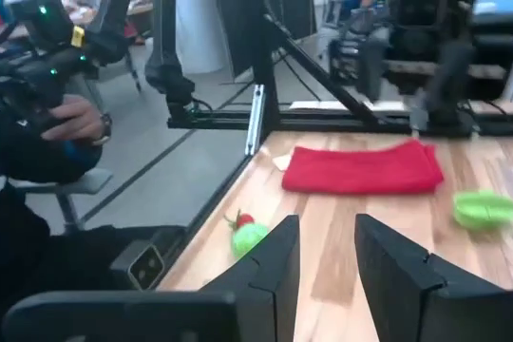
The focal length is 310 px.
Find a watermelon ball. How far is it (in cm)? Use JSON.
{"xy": [247, 237], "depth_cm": 37.0}
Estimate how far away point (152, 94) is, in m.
3.753
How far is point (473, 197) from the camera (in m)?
0.388
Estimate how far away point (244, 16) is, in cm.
57.0
